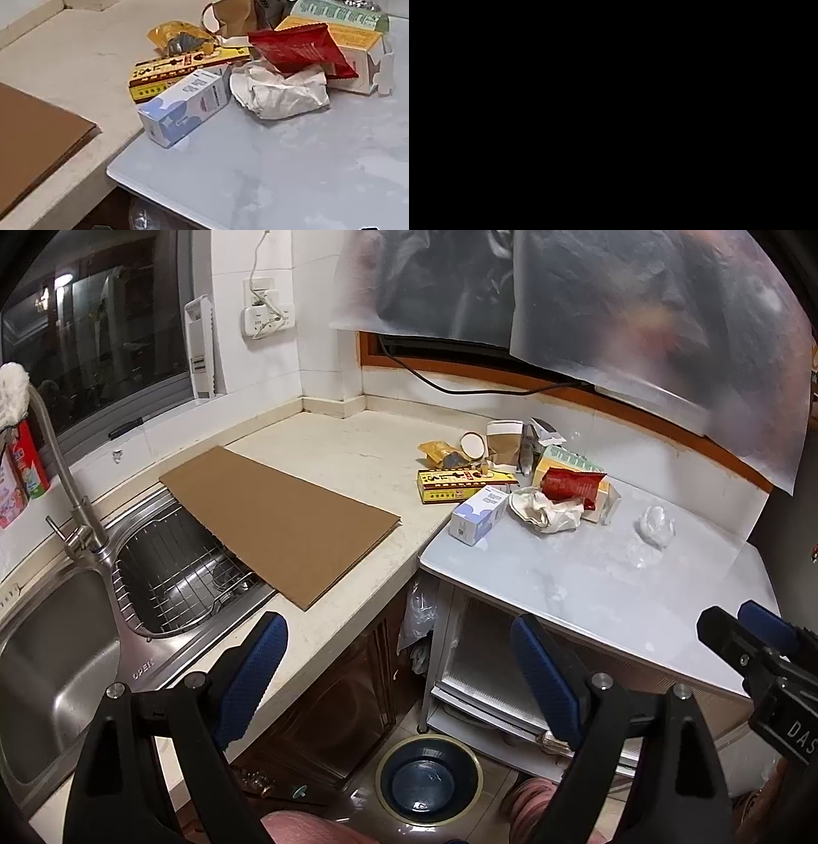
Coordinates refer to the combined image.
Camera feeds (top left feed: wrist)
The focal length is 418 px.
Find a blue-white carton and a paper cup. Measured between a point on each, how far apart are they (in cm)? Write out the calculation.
Blue-white carton: at (185, 105), depth ≈ 39.5 cm
Paper cup: at (234, 5), depth ≈ 46.4 cm
Gap across the image ≈ 12.8 cm
Depth gap = 46.4 - 39.5 = 6.9 cm
Distance = sqrt(gap across the image^2 + depth gap^2) = sqrt(12.8^2 + 6.9^2) = 14.5 cm
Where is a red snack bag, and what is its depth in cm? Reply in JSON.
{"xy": [300, 49], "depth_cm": 36.1}
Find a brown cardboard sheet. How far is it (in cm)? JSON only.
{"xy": [0, 146], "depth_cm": 45.1}
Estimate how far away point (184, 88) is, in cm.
41.2
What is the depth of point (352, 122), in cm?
37.8
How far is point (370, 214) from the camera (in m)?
0.29
